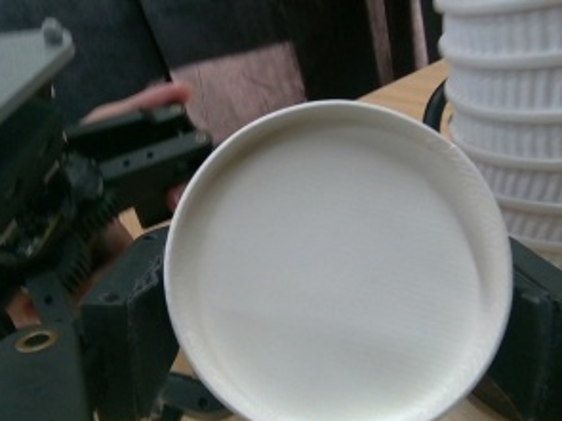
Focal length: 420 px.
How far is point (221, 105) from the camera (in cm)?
124.9
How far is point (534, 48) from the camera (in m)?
0.104
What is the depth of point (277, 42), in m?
1.243
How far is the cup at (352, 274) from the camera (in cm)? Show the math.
Real size ≈ 6.0 cm
Edges: (164, 274), (511, 274)
Apparent size = 511 − 164 = 347 px
Depth = focal length × real size ÷ apparent size = 420 × 6.0 ÷ 347 = 7.3 cm
